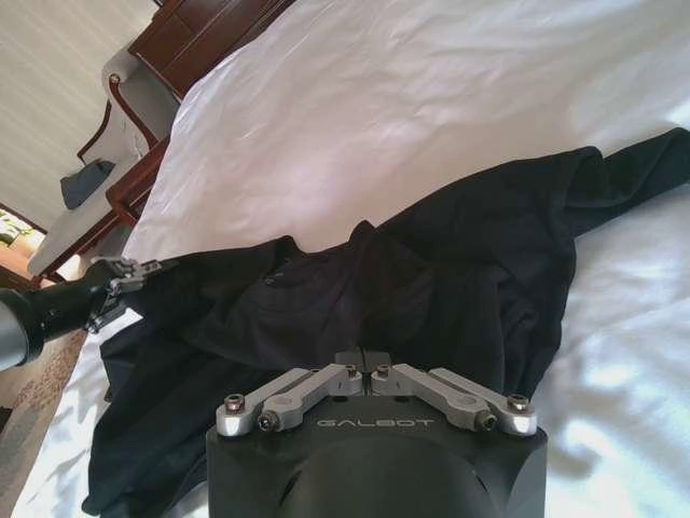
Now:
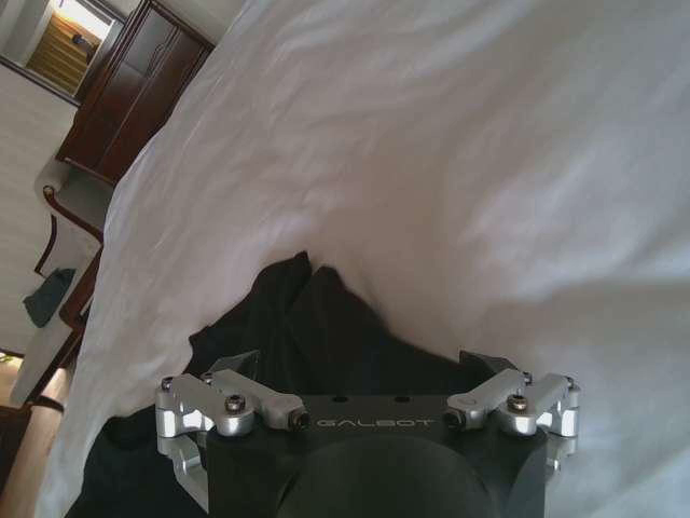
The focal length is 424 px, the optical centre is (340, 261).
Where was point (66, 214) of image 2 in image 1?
[125, 107]
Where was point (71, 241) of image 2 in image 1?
[120, 135]
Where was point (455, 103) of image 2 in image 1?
[590, 49]
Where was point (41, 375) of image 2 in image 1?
[60, 254]
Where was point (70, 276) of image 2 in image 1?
[108, 170]
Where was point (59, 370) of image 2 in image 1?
[75, 255]
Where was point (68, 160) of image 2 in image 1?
[138, 55]
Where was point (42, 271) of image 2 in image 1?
[84, 157]
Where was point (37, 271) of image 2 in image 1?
[79, 155]
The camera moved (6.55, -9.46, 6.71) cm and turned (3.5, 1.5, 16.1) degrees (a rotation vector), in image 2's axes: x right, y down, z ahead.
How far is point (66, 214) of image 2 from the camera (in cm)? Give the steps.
Same point in image 1: (125, 107)
Lens distortion: small
Corrected for the turn = (125, 107) rotated by (-3.5, -1.5, -16.1) degrees = (84, 200)
Shift in x = 84 - 66 = 18 px
Pixels from centre = 84 - 340 = -256 px
Depth = (focal length × move right - pixels from centre × move ahead) / shift = (424 × 6.55 - (-256) × 6.71) / 18 = (2777.2 - (-1717.76)) / 18 = 4494.96 / 18 = 249.7 cm
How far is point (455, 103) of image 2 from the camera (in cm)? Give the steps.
Same point in image 1: (590, 49)
Lens distortion: small
Corrected for the turn = (590, 49) rotated by (-3.5, -1.5, -16.1) degrees = (506, 27)
Shift in y = 27 - 103 = -76 px
Pixels from centre = 27 - 261 = -234 px
Depth = (focal length × move down - pixels from centre × move ahead) / shift = (424 × (-9.46) - (-234) × 6.71) / (-76) = (-4011.04 - (-1570.14)) / (-76) = -2440.9 / (-76) = 32.1 cm
